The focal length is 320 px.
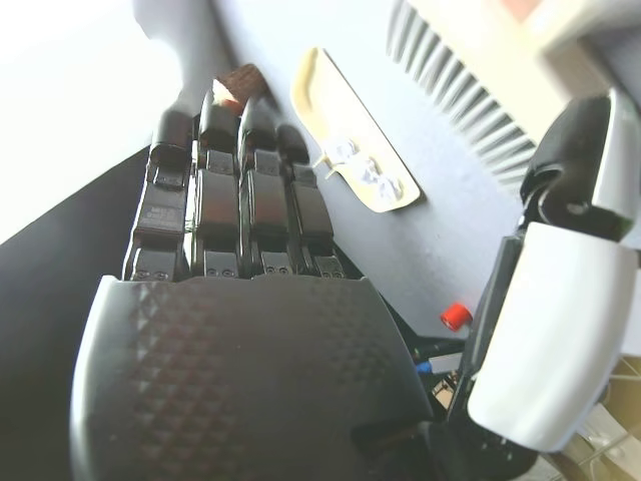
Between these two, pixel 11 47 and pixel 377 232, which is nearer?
pixel 11 47

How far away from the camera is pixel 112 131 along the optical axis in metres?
0.456

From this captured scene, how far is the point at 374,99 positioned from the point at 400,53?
60 millimetres

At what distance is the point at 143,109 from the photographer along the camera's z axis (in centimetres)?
46.0

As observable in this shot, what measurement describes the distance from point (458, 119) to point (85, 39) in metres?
0.429

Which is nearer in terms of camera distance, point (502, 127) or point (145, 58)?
point (502, 127)

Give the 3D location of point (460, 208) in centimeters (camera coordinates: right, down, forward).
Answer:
(12.8, -4.6, 29.4)

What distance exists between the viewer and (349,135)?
0.355 meters

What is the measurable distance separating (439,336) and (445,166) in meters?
0.458

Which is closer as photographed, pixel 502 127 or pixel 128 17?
pixel 502 127

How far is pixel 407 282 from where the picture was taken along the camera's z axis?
56.2 centimetres

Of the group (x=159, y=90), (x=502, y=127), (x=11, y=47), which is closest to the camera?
(x=502, y=127)

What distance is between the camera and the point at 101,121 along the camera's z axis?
0.435 metres

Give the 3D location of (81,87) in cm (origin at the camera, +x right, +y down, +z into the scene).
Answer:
(-30.7, -21.8, 38.8)

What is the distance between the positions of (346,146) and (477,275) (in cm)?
21.0

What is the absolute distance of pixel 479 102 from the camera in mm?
200

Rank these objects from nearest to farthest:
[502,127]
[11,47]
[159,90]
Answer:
[502,127], [11,47], [159,90]

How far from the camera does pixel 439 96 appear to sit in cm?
22.2

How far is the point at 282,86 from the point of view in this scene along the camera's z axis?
0.420 metres

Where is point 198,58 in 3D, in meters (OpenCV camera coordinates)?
(-0.178, -0.289, 0.450)

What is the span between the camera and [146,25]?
38.0cm

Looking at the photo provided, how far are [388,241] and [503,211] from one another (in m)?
0.254
